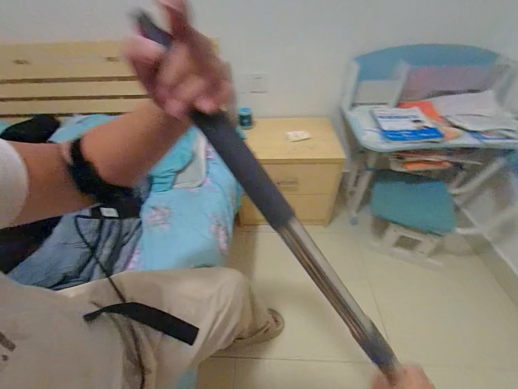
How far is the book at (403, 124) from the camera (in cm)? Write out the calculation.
Endpoints: (371, 110), (443, 137)
Actual size: about 32.6 cm
Size in the image = sqrt((443 - 371)^2 + (137 - 110)^2) = 77 px
Focal length: about 230 px
Depth = focal length * actual size / size in the image = 230 * 32.6 / 77 = 97.4 cm
